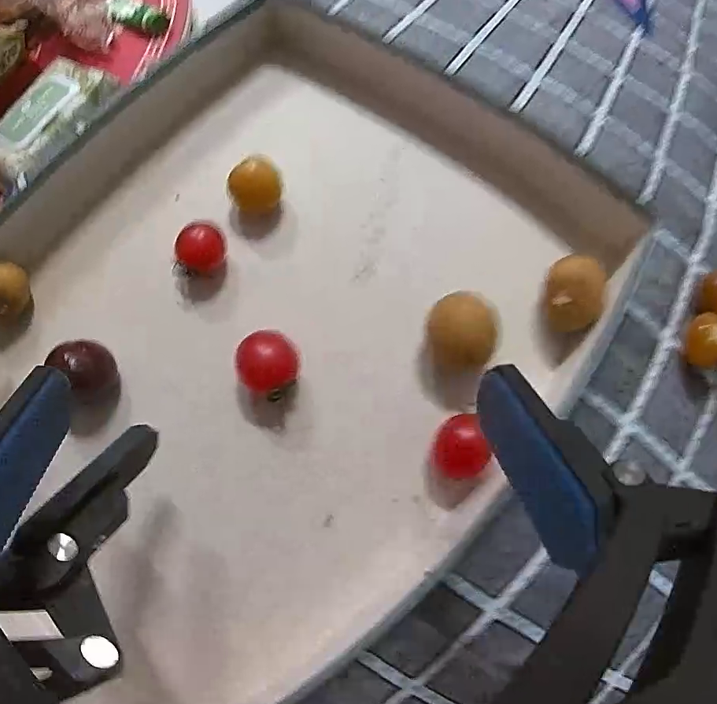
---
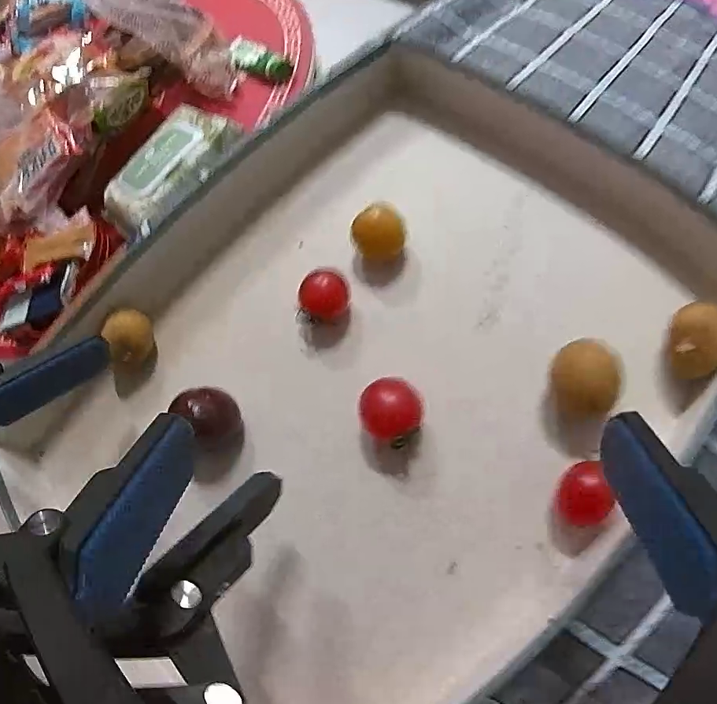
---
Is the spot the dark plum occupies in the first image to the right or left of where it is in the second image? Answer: left
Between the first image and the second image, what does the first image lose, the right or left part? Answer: left
